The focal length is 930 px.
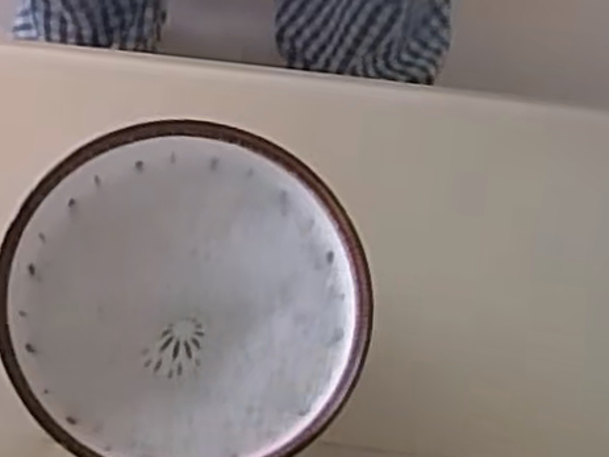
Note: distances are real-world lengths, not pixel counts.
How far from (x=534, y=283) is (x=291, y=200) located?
15.7 cm

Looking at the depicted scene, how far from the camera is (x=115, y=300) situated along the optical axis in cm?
34.1

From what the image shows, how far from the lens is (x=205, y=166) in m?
0.351

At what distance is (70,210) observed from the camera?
343 millimetres

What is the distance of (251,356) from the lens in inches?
13.14

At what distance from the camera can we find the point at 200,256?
1.133ft

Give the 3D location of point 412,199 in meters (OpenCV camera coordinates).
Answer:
(0.055, -0.015, 0.515)

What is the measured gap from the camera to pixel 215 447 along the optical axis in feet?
1.051

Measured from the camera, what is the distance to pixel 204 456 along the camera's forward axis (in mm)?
319

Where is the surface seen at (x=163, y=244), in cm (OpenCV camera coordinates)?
(-5.3, 0.6, 34.6)

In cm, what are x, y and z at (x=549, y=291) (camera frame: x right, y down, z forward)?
(11.1, 3.0, 45.0)

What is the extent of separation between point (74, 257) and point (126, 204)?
28 millimetres

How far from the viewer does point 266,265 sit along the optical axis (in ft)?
1.125

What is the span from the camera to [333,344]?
1.097 ft

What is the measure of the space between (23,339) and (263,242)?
0.094m
